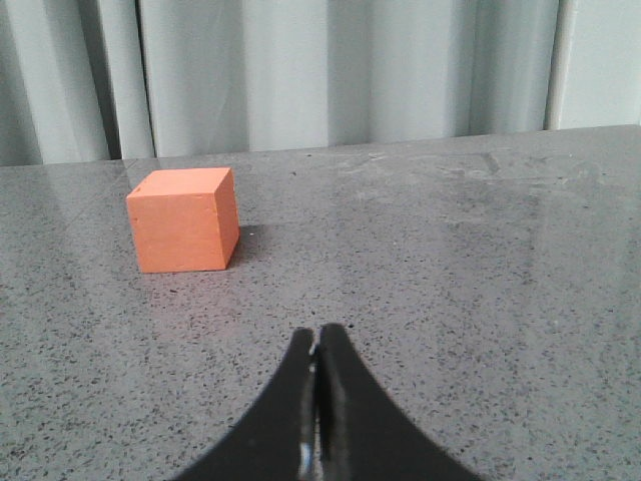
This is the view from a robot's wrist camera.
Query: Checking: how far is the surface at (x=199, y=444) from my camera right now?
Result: Approximately 213 mm
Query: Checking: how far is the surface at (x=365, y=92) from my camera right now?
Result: Approximately 664 mm
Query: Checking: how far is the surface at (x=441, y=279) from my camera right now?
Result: Approximately 329 mm
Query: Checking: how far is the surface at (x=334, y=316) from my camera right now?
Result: Approximately 295 mm
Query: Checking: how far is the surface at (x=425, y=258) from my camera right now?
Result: Approximately 357 mm
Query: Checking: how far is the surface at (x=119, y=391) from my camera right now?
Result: Approximately 246 mm
